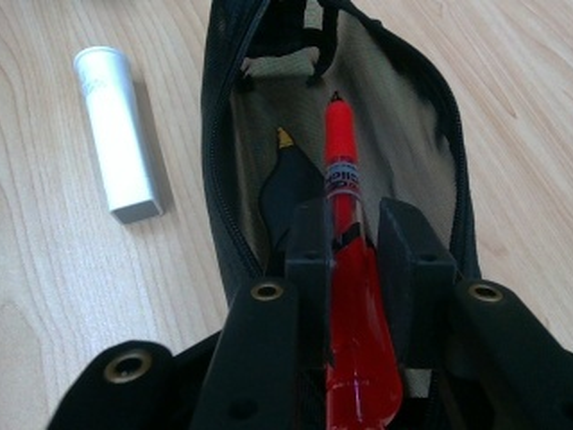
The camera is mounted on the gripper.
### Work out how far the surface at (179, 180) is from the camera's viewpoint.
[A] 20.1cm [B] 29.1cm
[A]

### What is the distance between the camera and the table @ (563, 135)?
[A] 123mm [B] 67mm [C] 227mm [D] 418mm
[C]

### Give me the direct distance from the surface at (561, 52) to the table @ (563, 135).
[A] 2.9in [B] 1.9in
[A]

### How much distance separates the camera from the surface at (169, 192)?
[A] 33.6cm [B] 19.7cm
[B]

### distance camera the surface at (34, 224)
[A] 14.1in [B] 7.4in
[B]

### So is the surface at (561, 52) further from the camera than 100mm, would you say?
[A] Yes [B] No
[A]

